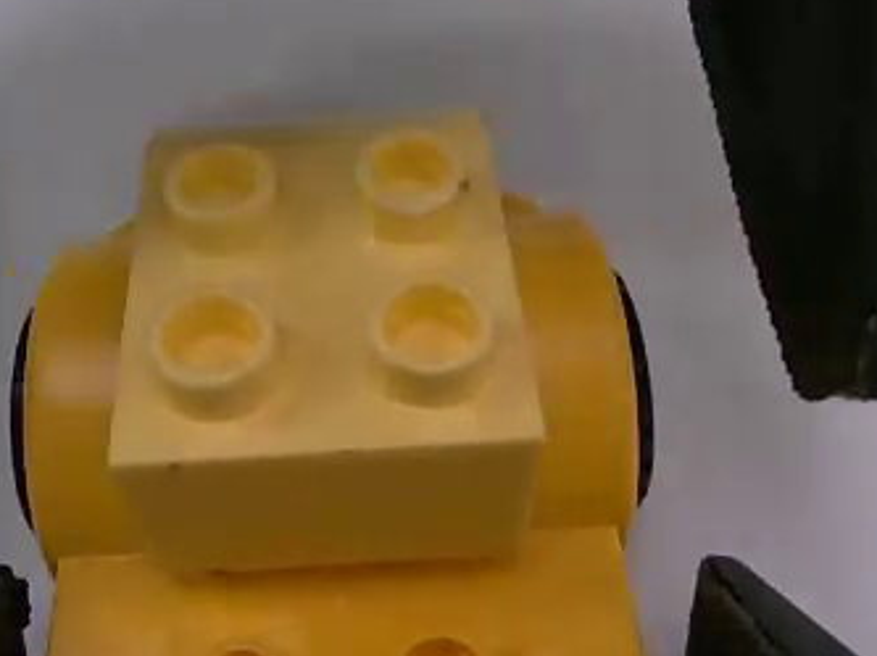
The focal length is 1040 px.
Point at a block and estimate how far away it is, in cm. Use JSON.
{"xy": [327, 399], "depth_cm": 7.9}
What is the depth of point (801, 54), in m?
0.10
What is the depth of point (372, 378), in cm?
8.0
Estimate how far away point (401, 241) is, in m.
0.09
